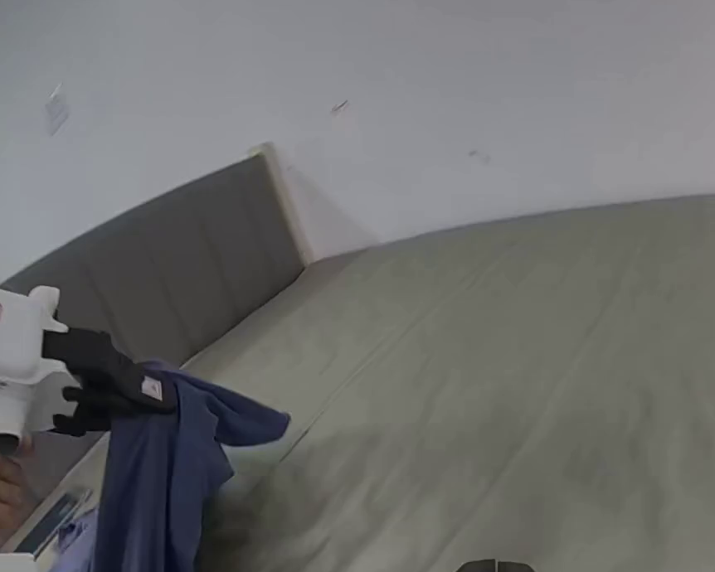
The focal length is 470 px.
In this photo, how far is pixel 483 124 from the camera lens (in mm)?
1068

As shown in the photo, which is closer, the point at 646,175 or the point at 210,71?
the point at 646,175

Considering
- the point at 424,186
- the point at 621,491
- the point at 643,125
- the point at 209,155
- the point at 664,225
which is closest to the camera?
the point at 621,491

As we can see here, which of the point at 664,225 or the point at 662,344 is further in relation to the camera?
the point at 664,225

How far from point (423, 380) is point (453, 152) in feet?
2.458

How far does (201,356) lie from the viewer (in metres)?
1.019

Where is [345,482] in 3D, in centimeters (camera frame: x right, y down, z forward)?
(-1.8, 18.6, 43.0)

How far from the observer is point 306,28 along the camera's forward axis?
118.7 centimetres

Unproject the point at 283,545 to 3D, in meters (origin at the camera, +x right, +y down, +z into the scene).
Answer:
(-0.078, 0.225, 0.382)

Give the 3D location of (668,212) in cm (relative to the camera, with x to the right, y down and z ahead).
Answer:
(59.9, -17.1, 79.4)

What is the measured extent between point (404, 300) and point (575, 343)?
372 millimetres

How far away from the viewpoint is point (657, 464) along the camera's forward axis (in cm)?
28.9

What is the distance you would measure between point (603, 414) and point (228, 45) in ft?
4.649

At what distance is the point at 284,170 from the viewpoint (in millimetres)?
1400

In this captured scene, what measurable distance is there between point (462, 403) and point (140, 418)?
31.2 cm

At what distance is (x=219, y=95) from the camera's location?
4.629 ft

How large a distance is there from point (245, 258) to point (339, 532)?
943mm

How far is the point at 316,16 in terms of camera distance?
3.808 ft

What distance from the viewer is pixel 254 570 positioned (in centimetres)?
36.4

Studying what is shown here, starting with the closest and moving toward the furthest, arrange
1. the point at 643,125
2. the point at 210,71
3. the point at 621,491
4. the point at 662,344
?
1. the point at 621,491
2. the point at 662,344
3. the point at 643,125
4. the point at 210,71

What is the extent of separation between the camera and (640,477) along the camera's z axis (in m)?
0.287

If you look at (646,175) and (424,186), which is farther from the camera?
(424,186)

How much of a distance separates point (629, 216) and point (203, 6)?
4.438 ft
